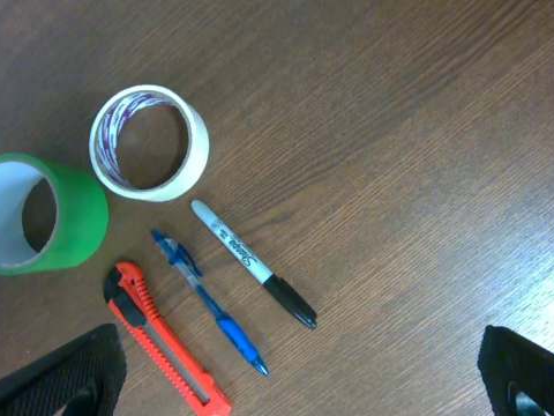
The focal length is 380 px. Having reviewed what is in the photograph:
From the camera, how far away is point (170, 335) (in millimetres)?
302

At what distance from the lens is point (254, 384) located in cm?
29.4

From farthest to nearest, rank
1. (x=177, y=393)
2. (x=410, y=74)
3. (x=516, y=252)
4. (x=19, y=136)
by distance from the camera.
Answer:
(x=19, y=136) > (x=177, y=393) > (x=410, y=74) > (x=516, y=252)

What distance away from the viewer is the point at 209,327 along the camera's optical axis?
0.999ft

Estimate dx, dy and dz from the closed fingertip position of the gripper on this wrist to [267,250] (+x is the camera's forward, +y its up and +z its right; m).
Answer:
(0.205, 0.001, -0.014)

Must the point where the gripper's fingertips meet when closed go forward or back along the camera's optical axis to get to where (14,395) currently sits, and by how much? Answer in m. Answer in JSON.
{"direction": "back", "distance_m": 0.031}

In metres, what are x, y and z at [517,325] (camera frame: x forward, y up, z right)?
(0.259, -0.086, 0.176)

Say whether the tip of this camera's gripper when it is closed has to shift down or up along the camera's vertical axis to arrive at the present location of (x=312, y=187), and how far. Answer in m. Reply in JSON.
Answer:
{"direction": "up", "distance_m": 0.050}

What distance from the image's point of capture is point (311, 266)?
0.29 m

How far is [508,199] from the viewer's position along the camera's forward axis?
0.873 feet

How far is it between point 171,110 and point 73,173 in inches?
3.61

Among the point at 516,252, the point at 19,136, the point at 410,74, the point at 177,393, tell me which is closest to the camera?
the point at 516,252

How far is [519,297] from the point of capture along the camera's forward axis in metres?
0.26

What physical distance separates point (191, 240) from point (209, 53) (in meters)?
0.16

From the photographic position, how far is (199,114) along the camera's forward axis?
30.7 centimetres

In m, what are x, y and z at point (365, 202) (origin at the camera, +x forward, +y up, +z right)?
(0.286, 0.004, 0.069)

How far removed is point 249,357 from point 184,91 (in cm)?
22.2

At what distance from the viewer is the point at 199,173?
0.31m

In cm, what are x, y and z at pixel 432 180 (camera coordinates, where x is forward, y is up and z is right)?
(27.8, 2.1, 11.9)

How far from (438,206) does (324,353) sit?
0.464 feet

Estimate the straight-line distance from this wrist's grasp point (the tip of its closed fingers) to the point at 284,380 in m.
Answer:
0.22

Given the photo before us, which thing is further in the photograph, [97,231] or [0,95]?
[0,95]

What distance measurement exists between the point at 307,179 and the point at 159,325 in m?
0.16

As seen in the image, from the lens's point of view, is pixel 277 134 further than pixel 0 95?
No

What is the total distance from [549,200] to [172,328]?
0.31 metres

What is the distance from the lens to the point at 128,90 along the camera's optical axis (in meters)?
0.30
